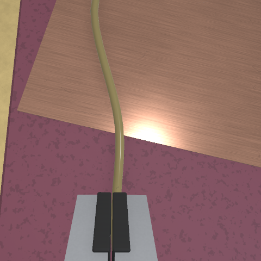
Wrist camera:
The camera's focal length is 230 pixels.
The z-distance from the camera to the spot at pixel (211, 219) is 14 cm.
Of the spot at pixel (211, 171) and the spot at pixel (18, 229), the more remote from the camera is the spot at pixel (211, 171).
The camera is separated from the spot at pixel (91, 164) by 14 cm.
